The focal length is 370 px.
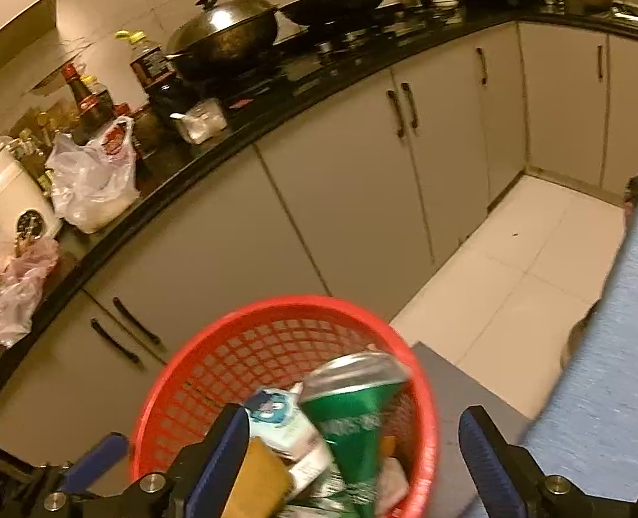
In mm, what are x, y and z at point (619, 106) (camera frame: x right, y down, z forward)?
(1032, -606, 887)

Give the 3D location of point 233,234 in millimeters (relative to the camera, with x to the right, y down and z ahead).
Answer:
(-162, -49, 680)

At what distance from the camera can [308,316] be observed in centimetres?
25.1

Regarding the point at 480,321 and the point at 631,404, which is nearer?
the point at 631,404

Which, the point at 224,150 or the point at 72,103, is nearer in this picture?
the point at 224,150

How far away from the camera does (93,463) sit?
6.85 inches

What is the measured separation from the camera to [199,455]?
0.082 m

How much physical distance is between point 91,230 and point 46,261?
0.318ft

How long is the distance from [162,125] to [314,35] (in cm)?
60.7

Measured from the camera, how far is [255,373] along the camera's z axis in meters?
0.287

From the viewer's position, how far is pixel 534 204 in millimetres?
1322

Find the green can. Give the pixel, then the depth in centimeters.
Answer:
[354, 432], 13.3 centimeters

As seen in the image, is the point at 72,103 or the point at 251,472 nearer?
the point at 251,472

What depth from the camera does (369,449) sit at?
132 mm

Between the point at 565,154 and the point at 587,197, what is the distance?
21.6 centimetres

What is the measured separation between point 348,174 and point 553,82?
981 mm

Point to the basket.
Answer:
(192, 378)

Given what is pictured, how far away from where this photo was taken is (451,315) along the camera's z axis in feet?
3.597

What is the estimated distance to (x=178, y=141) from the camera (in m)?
0.690
